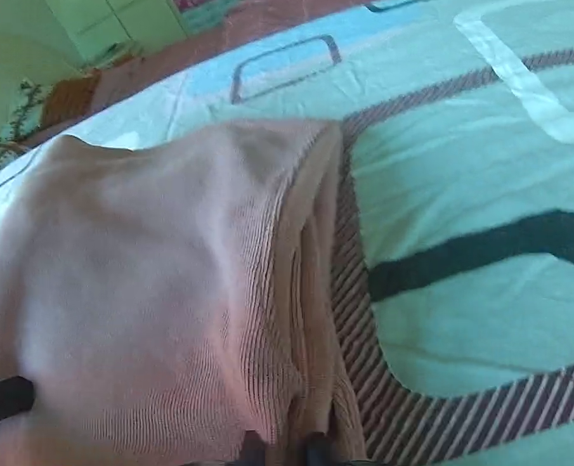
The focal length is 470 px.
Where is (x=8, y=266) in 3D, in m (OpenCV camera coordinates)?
(-0.160, 0.012, 0.240)

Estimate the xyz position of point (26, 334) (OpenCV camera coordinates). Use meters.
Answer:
(-0.134, 0.046, 0.213)

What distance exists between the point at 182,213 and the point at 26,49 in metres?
2.222

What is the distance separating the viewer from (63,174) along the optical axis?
29.5 centimetres

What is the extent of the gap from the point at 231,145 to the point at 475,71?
0.186 metres

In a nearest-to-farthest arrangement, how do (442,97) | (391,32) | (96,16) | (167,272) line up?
(167,272), (442,97), (391,32), (96,16)

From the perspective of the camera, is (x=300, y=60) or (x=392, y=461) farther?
(x=300, y=60)

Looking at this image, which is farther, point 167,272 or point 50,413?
point 167,272

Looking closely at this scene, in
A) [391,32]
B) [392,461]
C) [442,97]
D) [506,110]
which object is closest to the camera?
[392,461]

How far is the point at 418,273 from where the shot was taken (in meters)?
0.212

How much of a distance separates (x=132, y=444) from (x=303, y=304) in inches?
3.17

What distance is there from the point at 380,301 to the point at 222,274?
72mm

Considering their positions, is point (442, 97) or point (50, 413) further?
point (442, 97)

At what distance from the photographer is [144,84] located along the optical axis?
5.360ft

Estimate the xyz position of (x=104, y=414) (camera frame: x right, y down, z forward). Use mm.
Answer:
(-70, 67, 161)

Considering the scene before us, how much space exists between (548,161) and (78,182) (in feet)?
0.917

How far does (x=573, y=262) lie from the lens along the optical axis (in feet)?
0.594

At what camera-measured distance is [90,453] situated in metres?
0.151

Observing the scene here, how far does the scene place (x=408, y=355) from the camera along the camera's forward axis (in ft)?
0.594

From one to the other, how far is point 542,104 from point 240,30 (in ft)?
4.474

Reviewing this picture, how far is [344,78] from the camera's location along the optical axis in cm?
37.6

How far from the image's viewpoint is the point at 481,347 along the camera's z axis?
0.562 feet

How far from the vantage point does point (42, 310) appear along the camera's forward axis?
0.221 m
